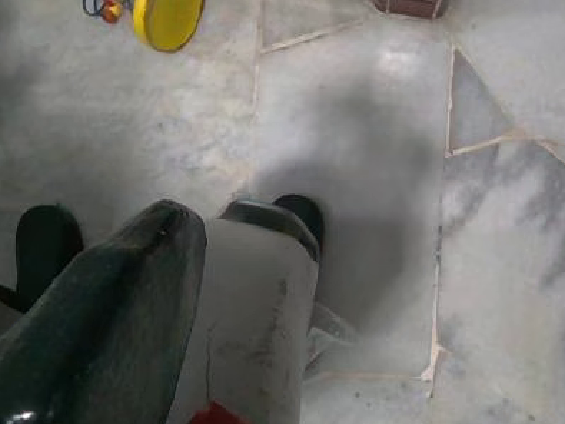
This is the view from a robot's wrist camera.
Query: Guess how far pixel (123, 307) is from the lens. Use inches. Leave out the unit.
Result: 2.8
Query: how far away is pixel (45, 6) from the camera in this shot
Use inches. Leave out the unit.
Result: 25.7
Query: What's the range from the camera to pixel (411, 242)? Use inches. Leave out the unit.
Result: 24.4
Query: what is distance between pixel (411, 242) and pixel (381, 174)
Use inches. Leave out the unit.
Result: 3.2
